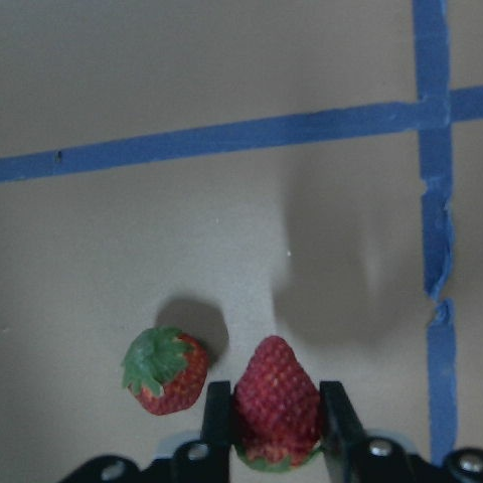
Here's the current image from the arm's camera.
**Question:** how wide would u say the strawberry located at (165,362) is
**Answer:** Around 3.2 centimeters, I'd say.

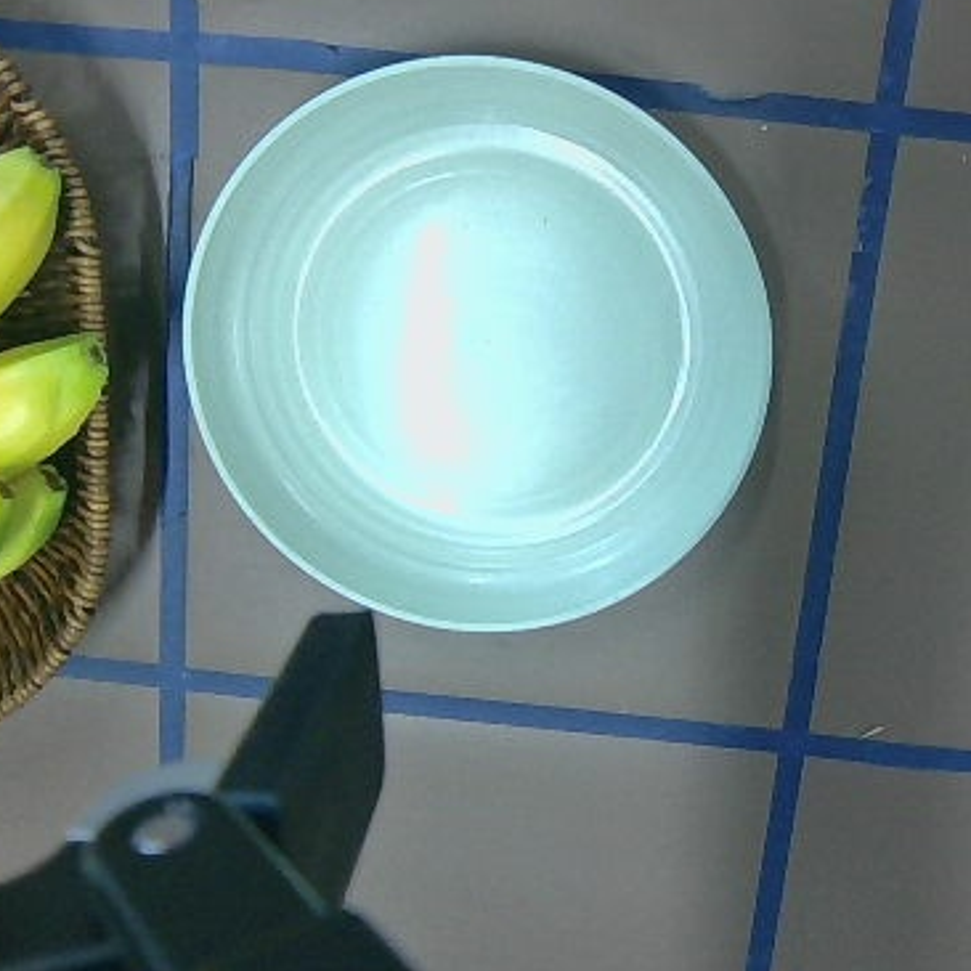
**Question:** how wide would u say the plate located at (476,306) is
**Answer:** Around 19.5 centimeters, I'd say.

